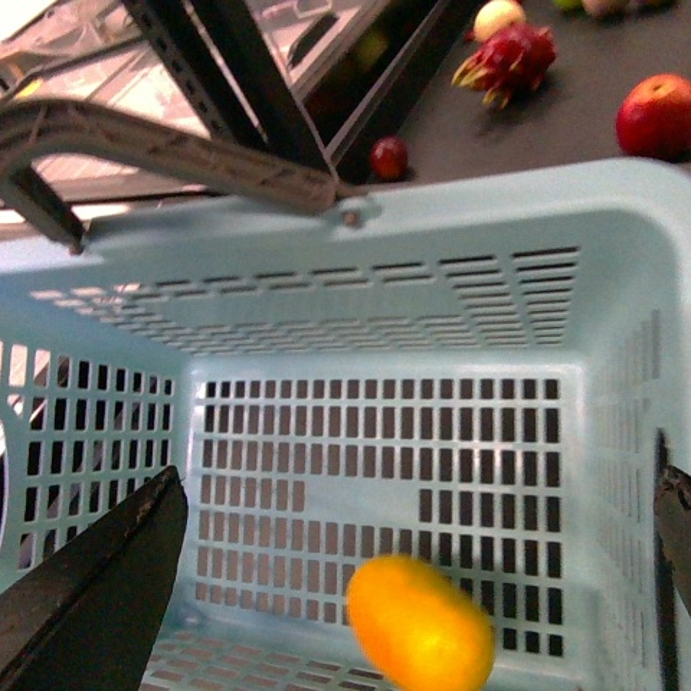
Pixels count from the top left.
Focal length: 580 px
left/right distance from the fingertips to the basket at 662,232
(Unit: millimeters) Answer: right: 89 millimeters
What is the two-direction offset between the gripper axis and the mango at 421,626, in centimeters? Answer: right: 2.7 centimeters, down: 23.3 centimeters
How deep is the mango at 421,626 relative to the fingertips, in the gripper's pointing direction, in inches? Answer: approx. 5.1 inches
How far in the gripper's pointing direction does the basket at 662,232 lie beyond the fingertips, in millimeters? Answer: approx. 102 millimeters
